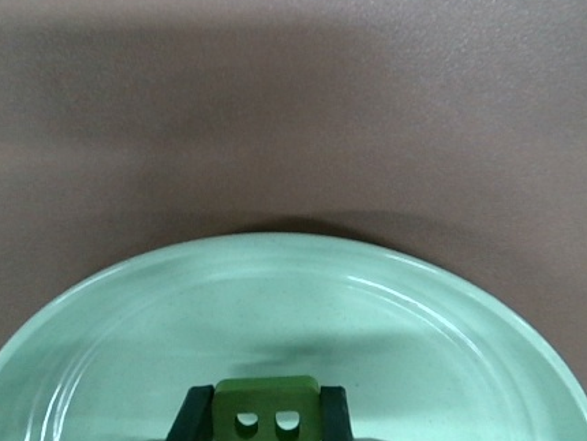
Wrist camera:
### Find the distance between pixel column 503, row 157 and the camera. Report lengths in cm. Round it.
15 cm.

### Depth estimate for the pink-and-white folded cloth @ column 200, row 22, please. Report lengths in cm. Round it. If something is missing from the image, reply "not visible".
not visible

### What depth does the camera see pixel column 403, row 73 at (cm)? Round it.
14 cm.

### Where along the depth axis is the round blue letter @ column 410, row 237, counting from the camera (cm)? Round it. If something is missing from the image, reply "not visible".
not visible

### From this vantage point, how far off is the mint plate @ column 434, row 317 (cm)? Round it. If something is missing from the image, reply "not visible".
15 cm.

